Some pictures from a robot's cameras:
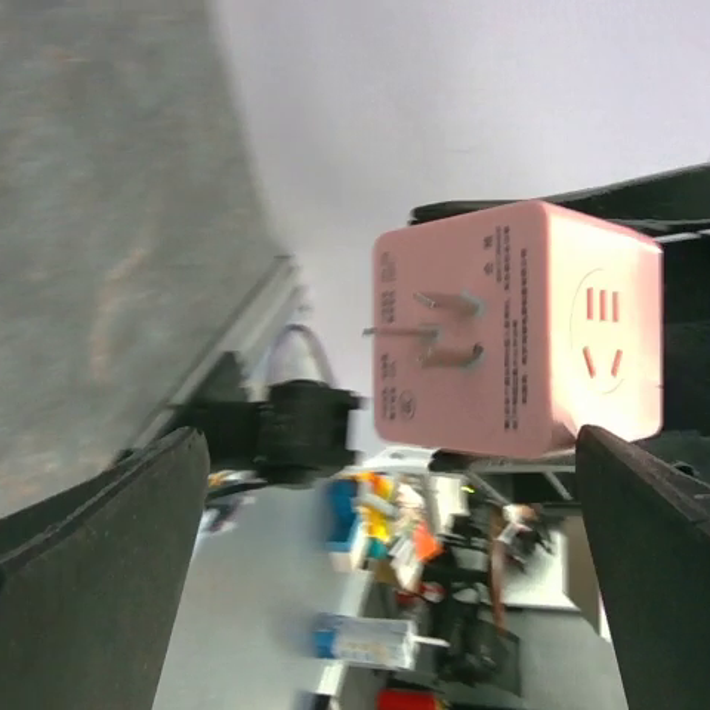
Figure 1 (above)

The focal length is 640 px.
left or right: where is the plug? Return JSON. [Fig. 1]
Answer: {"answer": "right"}
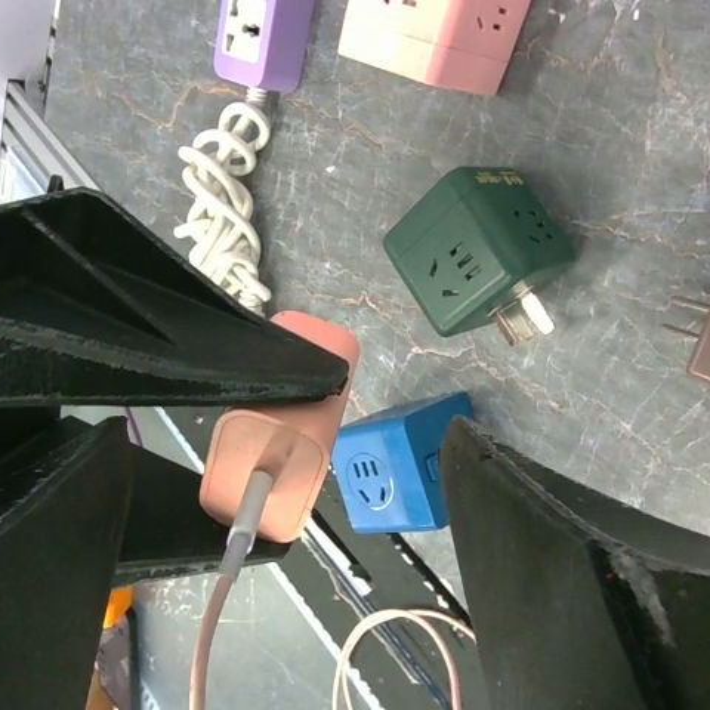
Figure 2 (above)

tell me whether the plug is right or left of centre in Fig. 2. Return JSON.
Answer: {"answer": "right"}
